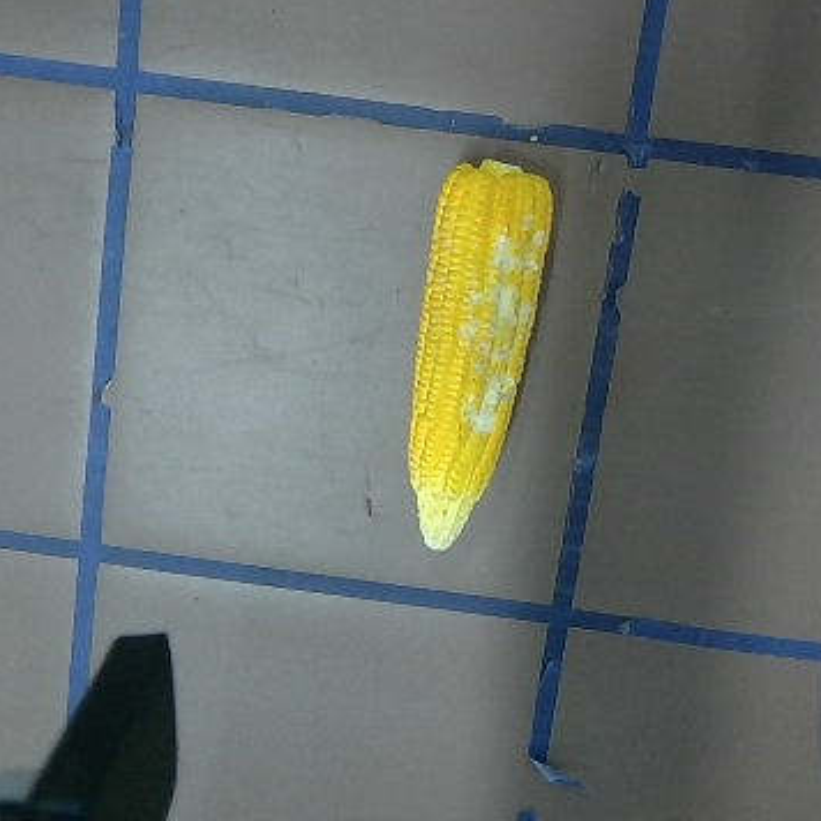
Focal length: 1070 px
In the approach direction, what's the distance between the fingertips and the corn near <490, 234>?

0.305 meters

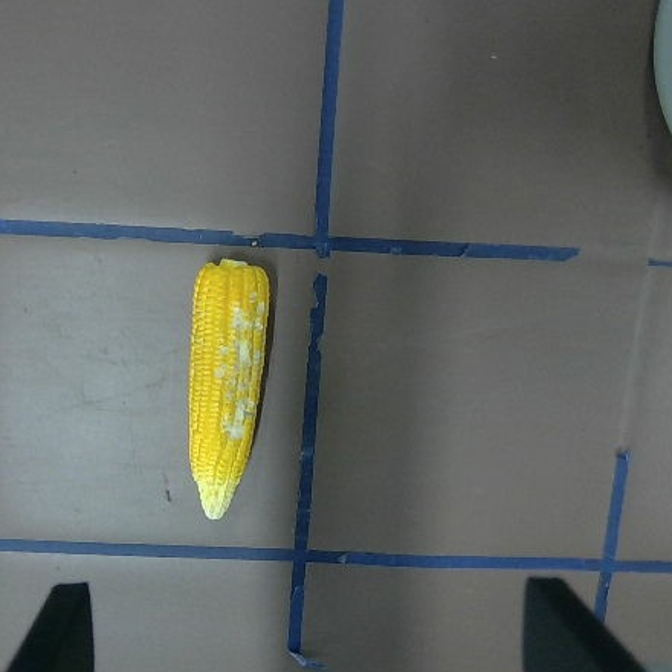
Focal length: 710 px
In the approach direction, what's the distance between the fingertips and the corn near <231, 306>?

0.308 meters

